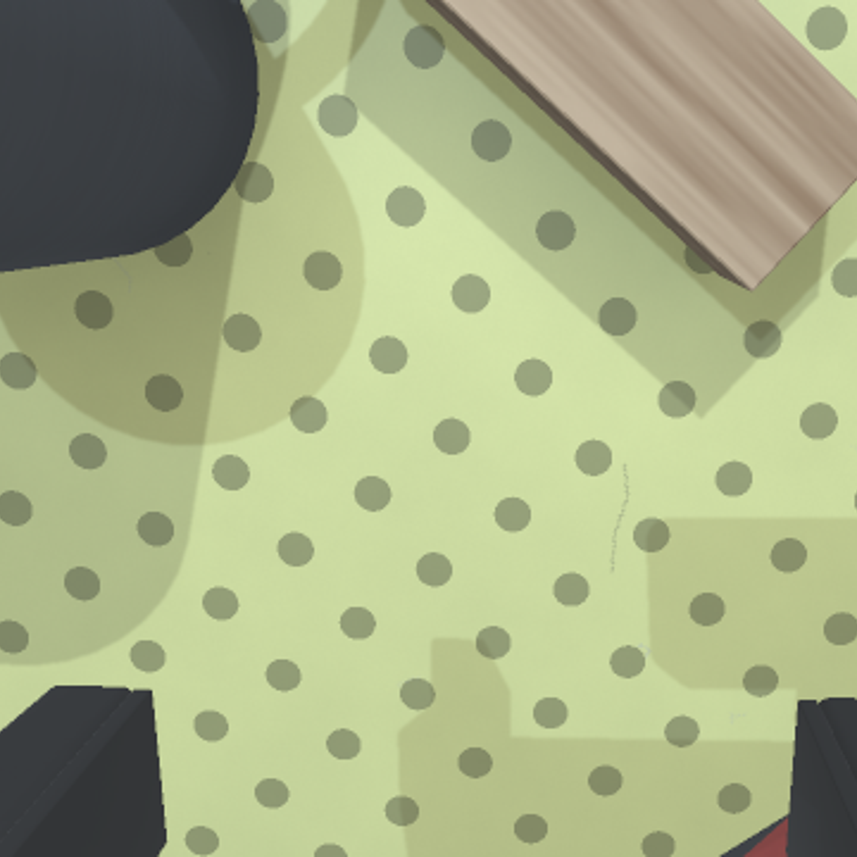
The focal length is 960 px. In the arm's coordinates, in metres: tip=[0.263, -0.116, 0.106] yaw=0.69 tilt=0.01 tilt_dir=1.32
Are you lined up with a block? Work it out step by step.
Block: at (689, 113)
Spot straight below the gripper: (520, 471)
Error right in the picture ≈ 0.032 m
Error up in the picture ≈ 0.079 m
Picture right, in the arm's axes = (cos(yaw), sin(yaw)) = (cos(0.69), sin(0.69)) = (0.771, 0.637)
Picture up, in the arm's axes = (-sin(yaw), cos(yaw)) = (-0.637, 0.771)
Move = error right × picture right + error up × picture up = 0.032 × (0.771, 0.637) + 0.079 × (-0.637, 0.771) = (-0.026, 0.081) m
New position = tip + move = (0.263, -0.116) + (-0.026, 0.081) = (0.237, -0.035) m
Distance to move = √((-0.026)² + 0.081²) = 0.085 m
Lined up (within 0.02 m)? 0.085 ≥ 0.02, so no
